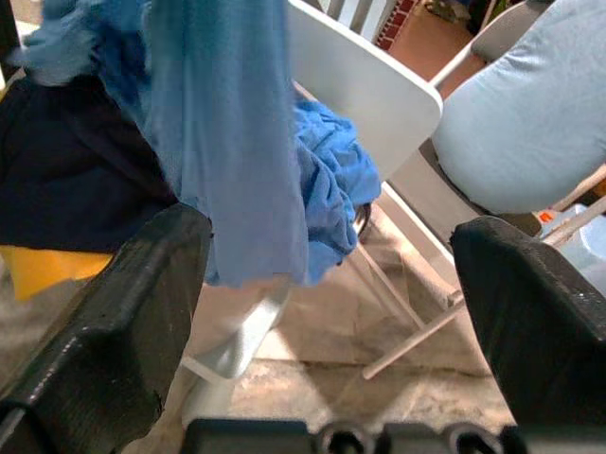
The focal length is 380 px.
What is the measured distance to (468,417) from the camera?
966mm

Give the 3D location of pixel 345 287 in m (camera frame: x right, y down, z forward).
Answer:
(0.116, 0.181, 1.085)

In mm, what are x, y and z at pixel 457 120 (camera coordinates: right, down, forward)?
(323, -217, 800)

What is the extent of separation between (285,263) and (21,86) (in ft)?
0.80

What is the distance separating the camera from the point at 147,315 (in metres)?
0.06

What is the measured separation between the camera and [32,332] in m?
0.75

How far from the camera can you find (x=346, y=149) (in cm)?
38.8

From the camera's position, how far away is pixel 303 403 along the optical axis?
857mm

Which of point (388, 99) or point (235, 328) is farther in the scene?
point (235, 328)

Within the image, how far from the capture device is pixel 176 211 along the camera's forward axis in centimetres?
9.3

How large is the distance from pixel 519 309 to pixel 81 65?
0.30 metres

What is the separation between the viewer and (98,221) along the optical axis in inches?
10.60

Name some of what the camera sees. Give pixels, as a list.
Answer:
- blue cloth (237, 151)

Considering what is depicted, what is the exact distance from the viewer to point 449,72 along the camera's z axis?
0.87m

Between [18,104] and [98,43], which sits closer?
[98,43]

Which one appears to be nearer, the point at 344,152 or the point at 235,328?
the point at 344,152

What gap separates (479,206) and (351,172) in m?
0.53

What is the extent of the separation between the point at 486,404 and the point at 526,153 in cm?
67.8
